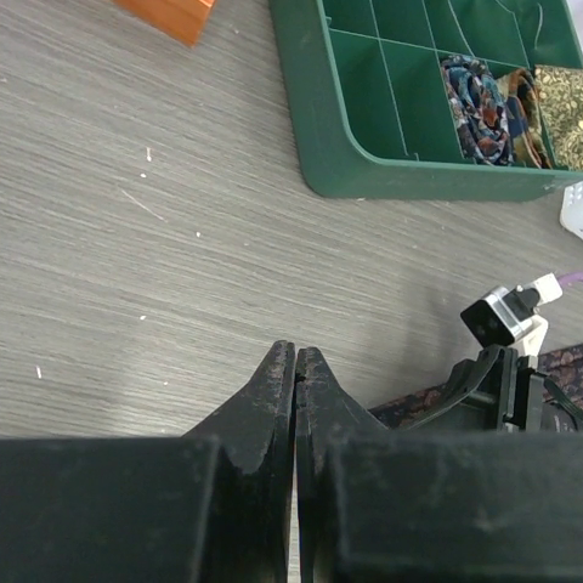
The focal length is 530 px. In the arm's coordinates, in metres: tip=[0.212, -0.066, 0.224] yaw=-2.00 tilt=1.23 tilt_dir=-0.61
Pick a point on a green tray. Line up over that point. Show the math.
Green tray: pixel (361, 47)
Where the gripper would land: (143, 414)
Error right in the image ≈ 0.127 m
Error up in the image ≈ 0.282 m
Image right, in the arm's axes = (cos(yaw), sin(yaw)) = (cos(-2.00), sin(-2.00)) = (-0.416, -0.909)
Image up, in the arm's axes = (-sin(yaw), cos(yaw)) = (0.909, -0.416)
Move = error right * image right + error up * image up = 0.127 * (-0.416, -0.909) + 0.282 * (0.909, -0.416) = (0.204, -0.233) m
New position = tip + move = (0.212, -0.066) + (0.204, -0.233) = (0.416, -0.299) m
Distance to move = sqrt(0.204^2 + (-0.233)^2) = 0.310 m
Lined up before the move (within 0.02 m)? 0.310 >= 0.02, so no
